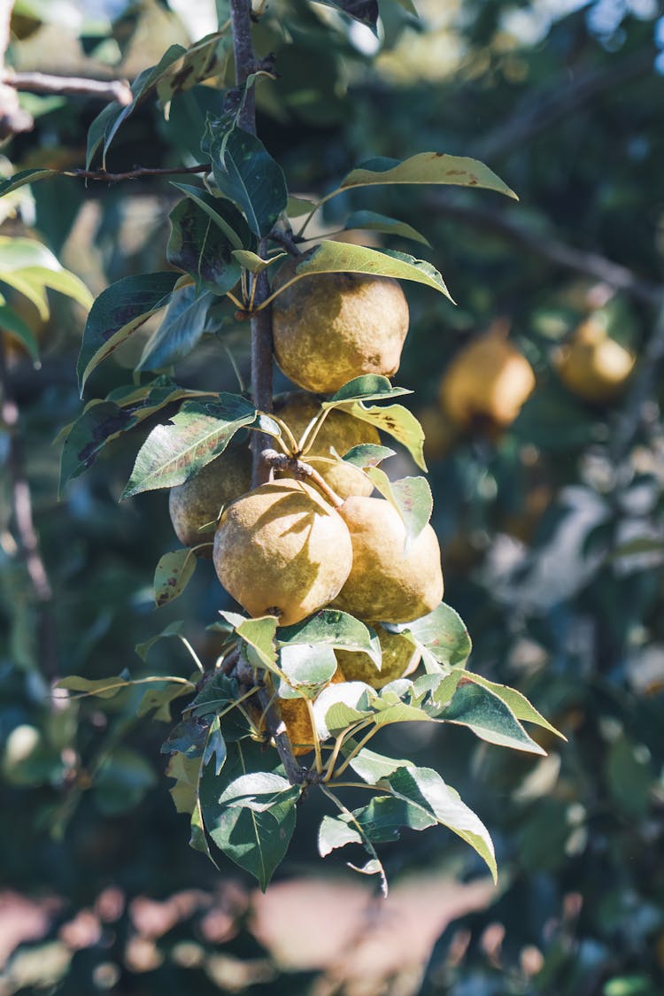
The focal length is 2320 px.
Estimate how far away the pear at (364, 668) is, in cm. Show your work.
Opposite edges: (336, 656), (420, 656)
Real span ≈ 3.8 cm
Span in pixels = 420 - 336 = 84 px
Depth = focal length × real span / span in pixels = 2320 × 3.8 / 84 = 105.0 cm
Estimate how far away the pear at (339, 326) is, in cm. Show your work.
Opposite edges: (272, 329), (408, 329)
Real span ≈ 6.1 cm
Span in pixels = 408 - 272 = 136 px
Depth = focal length × real span / span in pixels = 2320 × 6.1 / 136 = 104.1 cm
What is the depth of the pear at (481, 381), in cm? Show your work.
Opposite edges: (498, 322), (497, 427)
Real span ≈ 9.0 cm
Span in pixels = √((498 - 497)² + (427 - 322)²) = 105 px
Depth = focal length × real span / span in pixels = 2320 × 9.0 / 105 = 198.9 cm
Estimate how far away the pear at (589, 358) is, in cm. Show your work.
Opposite edges: (570, 337), (621, 387)
Real span ≈ 6.3 cm
Span in pixels = √((621 - 570)² + (387 - 337)²) = 71 px
Depth = focal length × real span / span in pixels = 2320 × 6.3 / 71 = 205.9 cm
